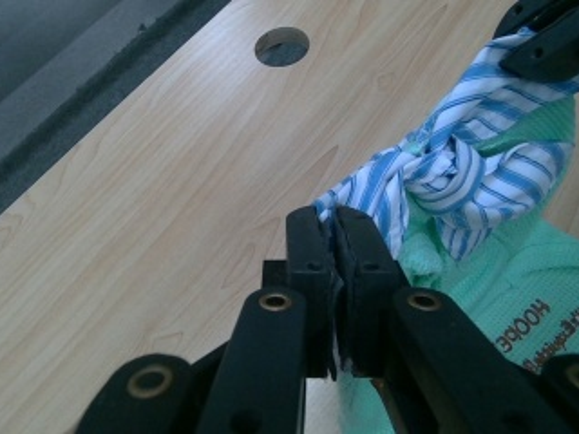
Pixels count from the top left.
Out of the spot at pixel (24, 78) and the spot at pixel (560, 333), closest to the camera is the spot at pixel (560, 333).
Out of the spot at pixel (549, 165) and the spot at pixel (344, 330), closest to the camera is the spot at pixel (344, 330).
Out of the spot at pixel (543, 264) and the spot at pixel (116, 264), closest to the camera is the spot at pixel (543, 264).
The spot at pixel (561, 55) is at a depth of twelve centimetres.
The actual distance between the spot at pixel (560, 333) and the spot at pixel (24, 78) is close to one hundred forty-four centimetres.
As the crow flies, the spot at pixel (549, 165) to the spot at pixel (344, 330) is ten centimetres.
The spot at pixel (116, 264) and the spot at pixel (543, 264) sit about twenty-seven centimetres from each other.
